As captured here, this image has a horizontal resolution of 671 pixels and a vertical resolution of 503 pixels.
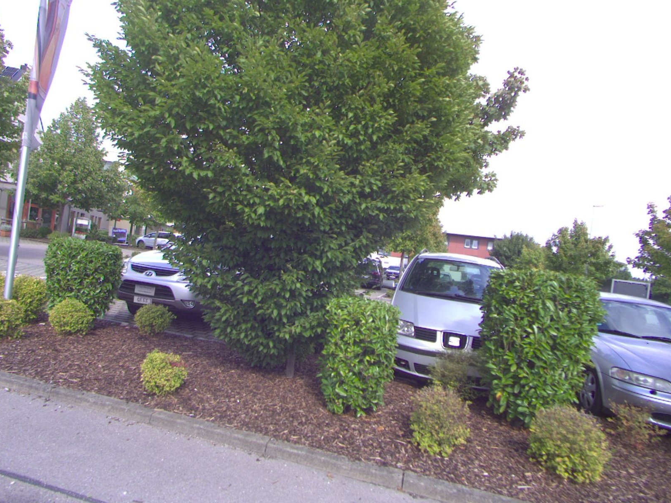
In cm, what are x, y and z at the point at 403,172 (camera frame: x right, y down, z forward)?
(56, -63, 348)

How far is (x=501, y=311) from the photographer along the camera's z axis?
12.8ft

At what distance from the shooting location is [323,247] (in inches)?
136

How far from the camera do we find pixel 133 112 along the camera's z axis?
9.90ft

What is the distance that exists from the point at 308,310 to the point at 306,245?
2.11 feet

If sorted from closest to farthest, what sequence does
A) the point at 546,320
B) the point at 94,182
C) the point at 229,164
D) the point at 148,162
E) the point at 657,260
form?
1. the point at 229,164
2. the point at 148,162
3. the point at 546,320
4. the point at 657,260
5. the point at 94,182

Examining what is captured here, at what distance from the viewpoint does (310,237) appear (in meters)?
3.59

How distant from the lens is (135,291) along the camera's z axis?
247 inches

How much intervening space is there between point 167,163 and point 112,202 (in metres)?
28.2

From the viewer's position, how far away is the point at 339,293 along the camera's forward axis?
3917 millimetres

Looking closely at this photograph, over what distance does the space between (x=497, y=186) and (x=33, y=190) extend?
82.5ft

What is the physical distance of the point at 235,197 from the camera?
3.05 meters

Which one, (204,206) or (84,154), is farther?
(84,154)

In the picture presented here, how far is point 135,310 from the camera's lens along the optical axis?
275 inches

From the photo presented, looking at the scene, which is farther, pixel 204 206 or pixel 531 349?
pixel 531 349

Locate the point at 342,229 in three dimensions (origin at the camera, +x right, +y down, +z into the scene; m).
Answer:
(0.05, -0.18, 3.55)

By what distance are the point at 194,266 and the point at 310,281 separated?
1053 millimetres

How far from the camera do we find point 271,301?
3566 millimetres

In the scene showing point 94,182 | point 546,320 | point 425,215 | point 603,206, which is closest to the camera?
point 546,320

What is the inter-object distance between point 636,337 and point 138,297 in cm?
681

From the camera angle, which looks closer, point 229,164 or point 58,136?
point 229,164

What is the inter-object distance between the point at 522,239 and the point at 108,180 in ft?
182

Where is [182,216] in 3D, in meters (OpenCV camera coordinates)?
(-1.40, -0.31, 3.73)
